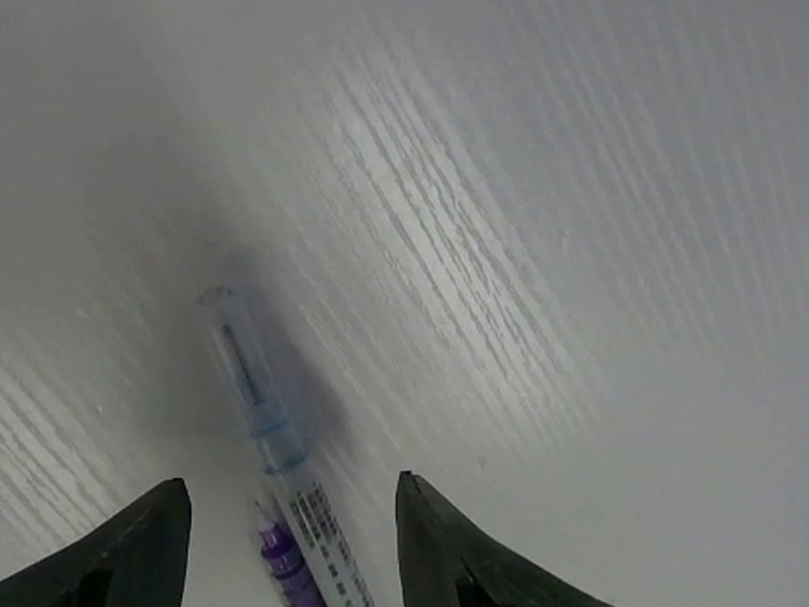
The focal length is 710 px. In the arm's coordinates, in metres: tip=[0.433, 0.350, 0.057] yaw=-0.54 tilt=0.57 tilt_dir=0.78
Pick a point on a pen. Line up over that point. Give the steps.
Pen: pixel (306, 509)
Going straight down, the gripper lands at: (282, 452)
Error right in the image ~ 0.006 m
Error up in the image ~ -0.015 m
Image right, in the arm's axes = (cos(yaw), sin(yaw)) = (cos(-0.54), sin(-0.54)) = (0.858, -0.514)
Image up, in the arm's axes = (-sin(yaw), cos(yaw)) = (0.514, 0.858)
Move = error right * image right + error up * image up = 0.006 * (0.858, -0.514) + (-0.015) * (0.514, 0.858) = (-0.003, -0.016) m
New position = tip + move = (0.433, 0.350) + (-0.003, -0.016) = (0.430, 0.334) m
Length of the move = sqrt((-0.003)**2 + (-0.016)**2) = 0.016 m
Lined up before the move (within 0.02 m)? 0.016 < 0.02, so yes
